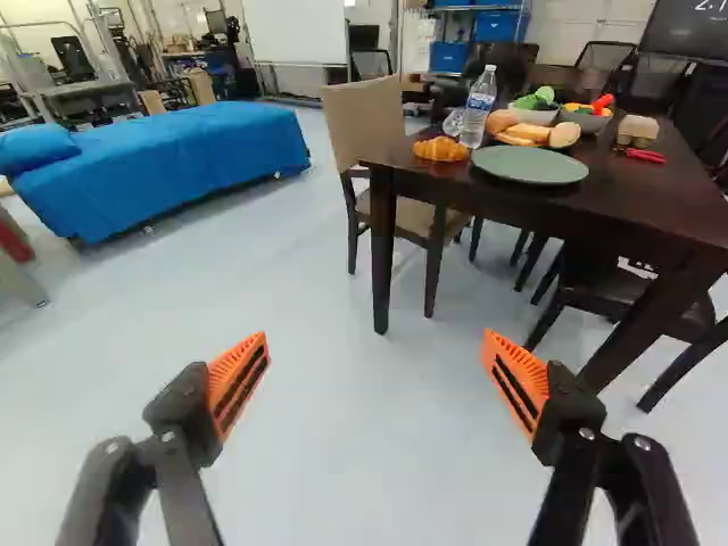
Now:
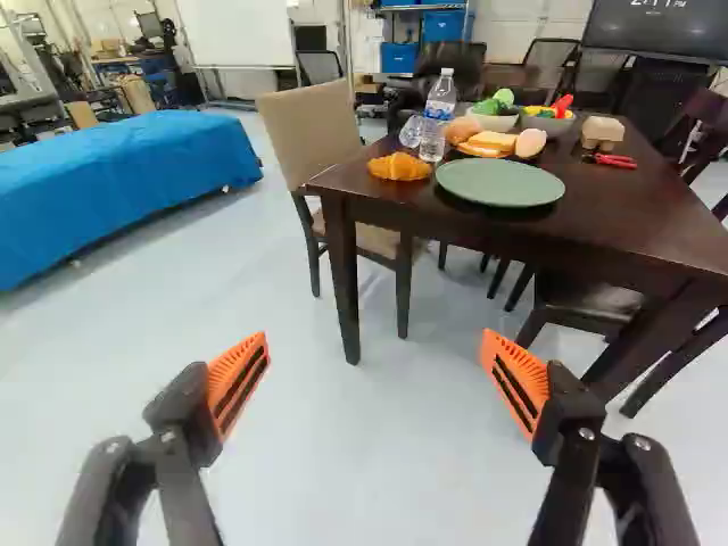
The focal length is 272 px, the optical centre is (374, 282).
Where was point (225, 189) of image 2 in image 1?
[277, 175]
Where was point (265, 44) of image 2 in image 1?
[320, 43]
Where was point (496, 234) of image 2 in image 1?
[521, 207]
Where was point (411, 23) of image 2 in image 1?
[463, 23]
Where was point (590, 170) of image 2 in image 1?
[620, 162]
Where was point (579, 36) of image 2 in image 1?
[637, 40]
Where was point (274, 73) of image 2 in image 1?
[326, 70]
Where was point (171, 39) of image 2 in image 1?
[234, 35]
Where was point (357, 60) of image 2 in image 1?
[407, 59]
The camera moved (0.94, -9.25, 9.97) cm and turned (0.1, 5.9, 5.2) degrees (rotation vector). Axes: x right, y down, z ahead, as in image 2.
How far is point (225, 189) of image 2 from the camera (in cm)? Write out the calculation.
In image 1: (277, 175)
Lens distortion: small
With the camera's turn undone = (277, 175) rotated by (-0.1, -5.9, -5.2) degrees = (234, 182)
Shift in x = 234 - 225 = 9 px, too small to triangulate
Estimated depth ≈ 215.9 cm
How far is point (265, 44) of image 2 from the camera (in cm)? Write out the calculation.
In image 1: (320, 43)
Lens distortion: small
With the camera's turn undone = (320, 43) rotated by (-0.1, -5.9, -5.2) degrees = (268, 44)
Shift in x = 268 - 265 = 3 px, too small to triangulate
Estimated depth ≈ 373.0 cm
